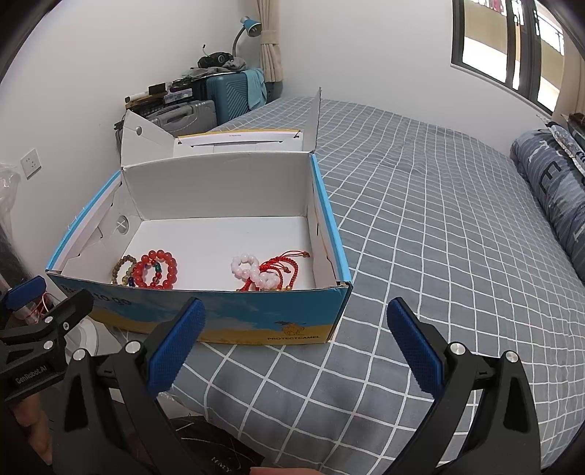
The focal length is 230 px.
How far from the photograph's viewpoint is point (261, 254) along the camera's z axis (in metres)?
0.33

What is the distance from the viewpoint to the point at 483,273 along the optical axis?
29.8 centimetres

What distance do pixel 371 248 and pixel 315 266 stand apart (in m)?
0.11

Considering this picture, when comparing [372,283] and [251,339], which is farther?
[372,283]

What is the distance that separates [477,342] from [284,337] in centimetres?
26.0

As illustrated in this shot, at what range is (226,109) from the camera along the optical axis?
0.94 meters

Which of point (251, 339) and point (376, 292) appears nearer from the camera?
point (251, 339)

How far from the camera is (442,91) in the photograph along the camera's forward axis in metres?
0.80

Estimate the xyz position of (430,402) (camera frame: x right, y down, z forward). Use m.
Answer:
(0.142, 0.177, 0.162)

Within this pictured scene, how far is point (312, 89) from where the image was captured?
112.1cm

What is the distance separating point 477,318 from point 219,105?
1202mm

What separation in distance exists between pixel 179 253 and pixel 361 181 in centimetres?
43.0

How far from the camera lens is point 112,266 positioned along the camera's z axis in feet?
0.89

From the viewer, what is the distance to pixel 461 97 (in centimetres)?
75.7

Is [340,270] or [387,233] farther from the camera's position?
[387,233]

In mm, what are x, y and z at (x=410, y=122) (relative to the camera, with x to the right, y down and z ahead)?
(567, -583, 931)

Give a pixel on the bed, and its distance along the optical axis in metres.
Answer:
[420, 227], 0.392 metres

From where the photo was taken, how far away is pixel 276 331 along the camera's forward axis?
0.656ft
